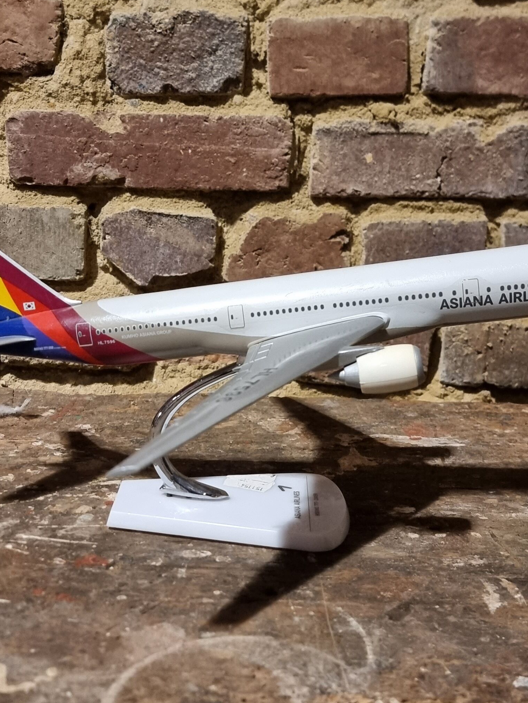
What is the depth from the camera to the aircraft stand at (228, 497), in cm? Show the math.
Edges: (106, 522), (349, 520)
Physical size across the line of sight ≈ 11.2 cm
Size in the image = sqrt((349 - 106)^2 + (522 - 520)^2) = 243 px
Focal length ≈ 970 px
Depth = focal length * physical size / size in the image = 970 * 11.2 / 243 = 44.7 cm
